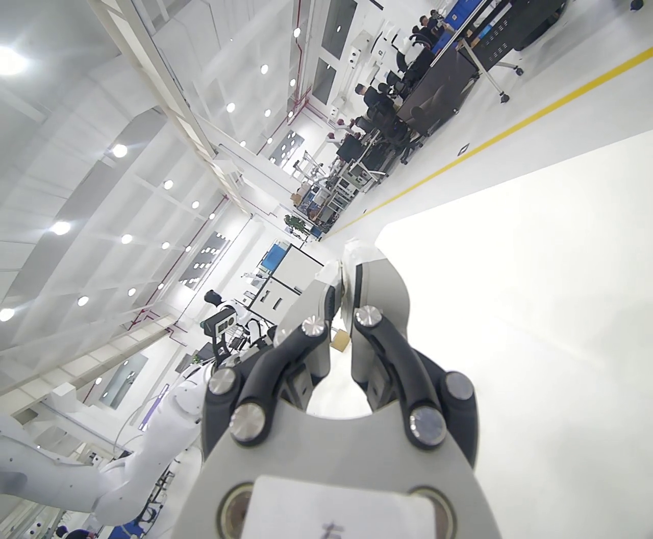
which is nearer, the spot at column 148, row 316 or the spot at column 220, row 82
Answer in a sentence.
From the camera's viewpoint, the closer of the spot at column 148, row 316 and the spot at column 220, row 82 is the spot at column 220, row 82.
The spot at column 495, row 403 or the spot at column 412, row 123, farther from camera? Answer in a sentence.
Between the spot at column 495, row 403 and the spot at column 412, row 123, the one lying at greater depth is the spot at column 412, row 123.
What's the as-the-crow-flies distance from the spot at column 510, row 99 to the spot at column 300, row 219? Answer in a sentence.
Going straight from the spot at column 510, row 99 to the spot at column 300, row 219 covers 5.00 metres.
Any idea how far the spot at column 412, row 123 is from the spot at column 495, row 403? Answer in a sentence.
The estimated distance from the spot at column 495, row 403 to the spot at column 412, row 123 is 4.63 metres.
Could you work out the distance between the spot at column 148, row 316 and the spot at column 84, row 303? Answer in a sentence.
The Euclidean distance from the spot at column 148, row 316 to the spot at column 84, row 303 measures 1.94 metres.
